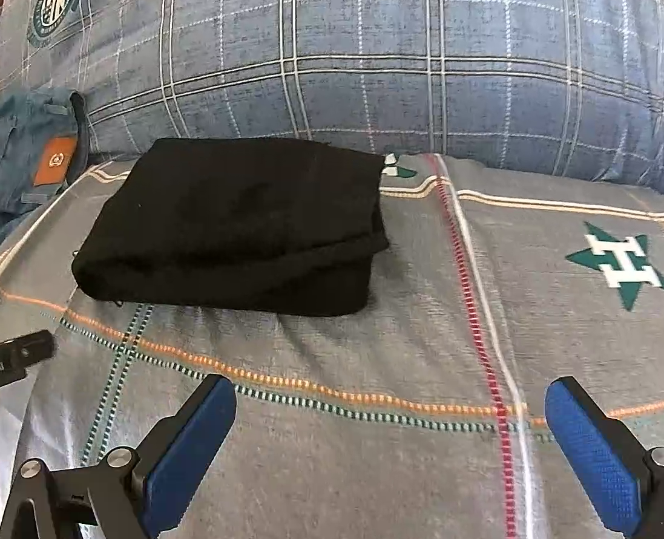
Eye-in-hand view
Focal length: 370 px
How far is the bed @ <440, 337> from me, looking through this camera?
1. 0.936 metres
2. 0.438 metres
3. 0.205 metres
3

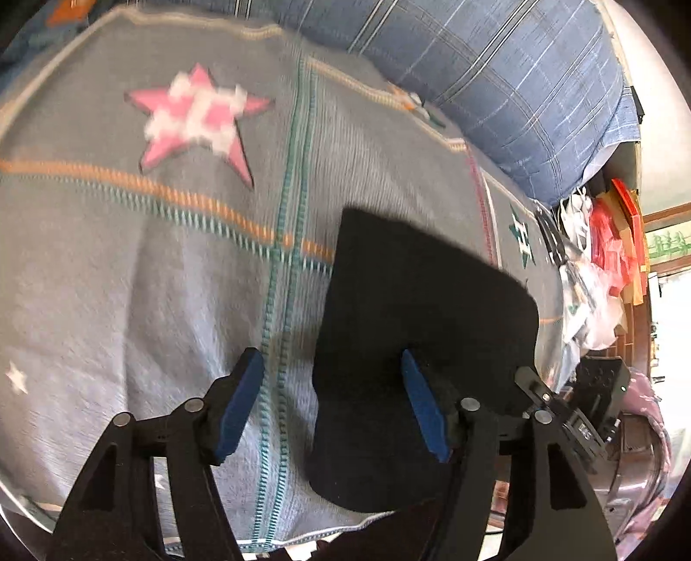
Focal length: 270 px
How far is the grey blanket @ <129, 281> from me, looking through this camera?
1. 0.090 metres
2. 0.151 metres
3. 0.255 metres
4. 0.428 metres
1

